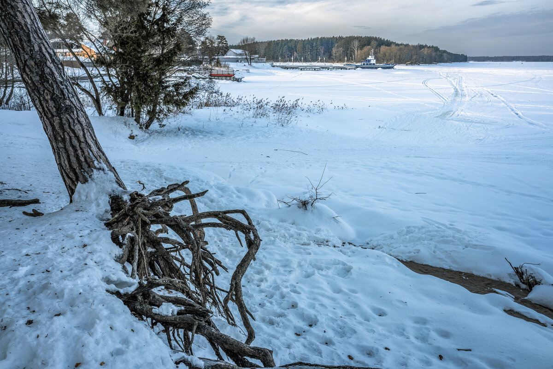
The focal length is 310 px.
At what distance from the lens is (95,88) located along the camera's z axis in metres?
10.8

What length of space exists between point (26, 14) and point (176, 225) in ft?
6.91

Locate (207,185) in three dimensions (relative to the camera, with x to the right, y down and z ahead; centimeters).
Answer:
(-139, 1, 634)

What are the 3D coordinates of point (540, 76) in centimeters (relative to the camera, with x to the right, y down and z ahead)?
(3173, -1294, 3769)

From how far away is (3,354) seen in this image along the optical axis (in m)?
1.21

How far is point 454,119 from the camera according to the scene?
599 inches

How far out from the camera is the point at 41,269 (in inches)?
66.7

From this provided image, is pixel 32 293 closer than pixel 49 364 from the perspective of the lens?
No

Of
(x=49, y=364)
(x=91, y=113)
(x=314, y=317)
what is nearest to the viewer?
(x=49, y=364)

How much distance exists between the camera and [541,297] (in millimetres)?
3463

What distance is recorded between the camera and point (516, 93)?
23.6 metres

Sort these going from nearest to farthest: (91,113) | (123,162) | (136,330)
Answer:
(136,330)
(123,162)
(91,113)

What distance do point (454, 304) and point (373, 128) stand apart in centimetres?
1183

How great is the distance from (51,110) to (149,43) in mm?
9164

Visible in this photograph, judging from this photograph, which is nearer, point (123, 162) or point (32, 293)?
point (32, 293)

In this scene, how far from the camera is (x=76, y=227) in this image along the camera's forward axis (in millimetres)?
2150

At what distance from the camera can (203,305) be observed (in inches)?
85.8

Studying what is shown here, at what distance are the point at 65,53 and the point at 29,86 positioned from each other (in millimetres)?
10204

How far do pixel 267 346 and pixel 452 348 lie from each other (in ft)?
4.99

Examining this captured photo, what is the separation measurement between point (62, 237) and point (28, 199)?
1562mm

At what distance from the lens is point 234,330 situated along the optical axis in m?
2.49

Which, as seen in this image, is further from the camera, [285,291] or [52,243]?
[285,291]

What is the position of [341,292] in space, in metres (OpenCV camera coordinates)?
(0.72, 1.19, 3.46)
